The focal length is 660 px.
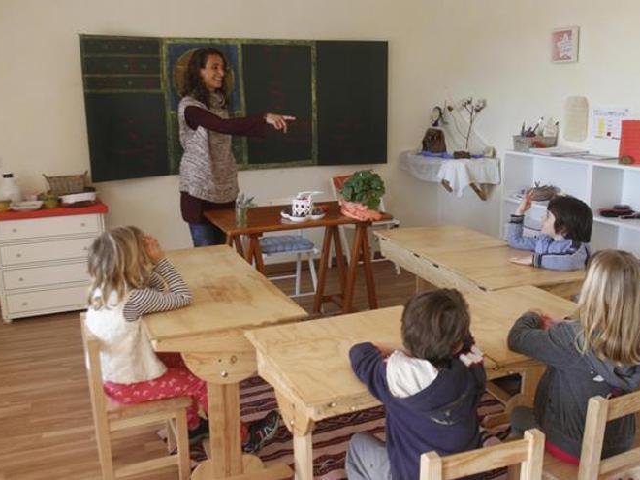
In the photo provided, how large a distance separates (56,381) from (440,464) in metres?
2.88

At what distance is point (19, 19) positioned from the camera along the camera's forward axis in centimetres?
469

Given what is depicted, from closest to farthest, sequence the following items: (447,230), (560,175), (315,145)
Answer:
(447,230) < (560,175) < (315,145)

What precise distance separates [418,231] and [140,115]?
8.23 ft

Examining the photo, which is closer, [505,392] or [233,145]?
[505,392]

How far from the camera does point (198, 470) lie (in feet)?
8.39

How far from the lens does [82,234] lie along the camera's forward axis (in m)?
4.68

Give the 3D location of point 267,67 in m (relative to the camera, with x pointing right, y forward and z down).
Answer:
(-0.43, 5.41, -1.40)

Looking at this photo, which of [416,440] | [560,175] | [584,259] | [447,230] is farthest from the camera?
[560,175]

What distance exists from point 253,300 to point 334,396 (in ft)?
2.80

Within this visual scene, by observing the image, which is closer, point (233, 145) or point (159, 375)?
point (159, 375)

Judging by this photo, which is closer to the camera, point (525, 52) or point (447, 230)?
point (447, 230)

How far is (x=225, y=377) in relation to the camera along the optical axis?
2306 millimetres

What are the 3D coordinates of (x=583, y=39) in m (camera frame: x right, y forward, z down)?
(1.77, 4.43, -1.35)

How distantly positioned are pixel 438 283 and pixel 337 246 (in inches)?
62.7

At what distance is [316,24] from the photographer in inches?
219

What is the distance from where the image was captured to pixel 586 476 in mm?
1722

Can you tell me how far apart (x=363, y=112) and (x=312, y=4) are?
99 centimetres

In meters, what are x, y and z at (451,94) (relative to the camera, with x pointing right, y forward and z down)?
(1.17, 5.91, -1.30)

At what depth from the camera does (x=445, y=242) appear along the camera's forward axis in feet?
11.1

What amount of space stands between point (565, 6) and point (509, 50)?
662 millimetres

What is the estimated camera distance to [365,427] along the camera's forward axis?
10.1ft

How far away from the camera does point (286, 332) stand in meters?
2.16
